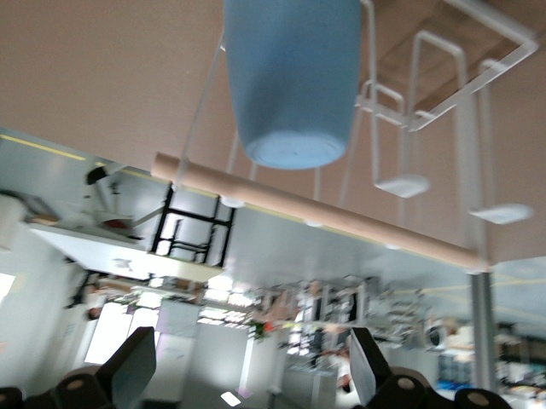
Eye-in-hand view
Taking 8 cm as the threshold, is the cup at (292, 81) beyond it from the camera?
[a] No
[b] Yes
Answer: [b]
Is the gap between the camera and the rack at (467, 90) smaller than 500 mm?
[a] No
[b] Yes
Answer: [b]
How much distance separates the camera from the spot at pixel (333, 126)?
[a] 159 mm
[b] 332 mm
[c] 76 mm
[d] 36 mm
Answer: [a]
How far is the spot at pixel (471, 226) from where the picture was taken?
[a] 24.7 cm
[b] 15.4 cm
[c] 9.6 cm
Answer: [a]
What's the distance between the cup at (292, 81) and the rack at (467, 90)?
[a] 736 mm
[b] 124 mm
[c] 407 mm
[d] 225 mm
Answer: [d]
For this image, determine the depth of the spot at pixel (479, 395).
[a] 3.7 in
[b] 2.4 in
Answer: [a]
